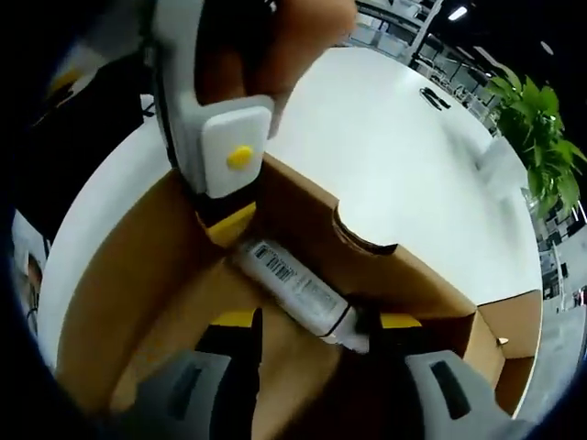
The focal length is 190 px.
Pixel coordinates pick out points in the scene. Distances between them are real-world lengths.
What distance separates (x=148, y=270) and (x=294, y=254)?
0.289ft

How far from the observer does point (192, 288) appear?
11.9 centimetres

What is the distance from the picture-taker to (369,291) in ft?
0.326

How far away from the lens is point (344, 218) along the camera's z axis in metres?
0.179

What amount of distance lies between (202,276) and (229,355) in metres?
0.081

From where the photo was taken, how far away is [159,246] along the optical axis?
0.075 meters

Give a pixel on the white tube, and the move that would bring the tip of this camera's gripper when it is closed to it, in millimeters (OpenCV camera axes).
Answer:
(298,291), offset (-17, -15, -18)

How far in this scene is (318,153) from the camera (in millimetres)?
211

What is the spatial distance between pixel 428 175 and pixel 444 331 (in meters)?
0.248

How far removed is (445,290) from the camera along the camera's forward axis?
0.221 feet

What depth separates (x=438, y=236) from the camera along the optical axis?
0.652 feet

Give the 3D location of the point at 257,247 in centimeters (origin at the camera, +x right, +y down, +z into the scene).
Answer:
(-3.2, 1.5, 11.9)

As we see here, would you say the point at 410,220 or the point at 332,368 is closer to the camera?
the point at 332,368

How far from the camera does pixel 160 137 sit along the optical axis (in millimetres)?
179

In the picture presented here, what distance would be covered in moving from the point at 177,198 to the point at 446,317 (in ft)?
0.477

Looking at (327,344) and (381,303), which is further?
(327,344)

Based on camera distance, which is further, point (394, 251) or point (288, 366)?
point (288, 366)

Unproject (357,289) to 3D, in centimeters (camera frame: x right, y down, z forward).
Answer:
(2.8, 3.8, 10.5)
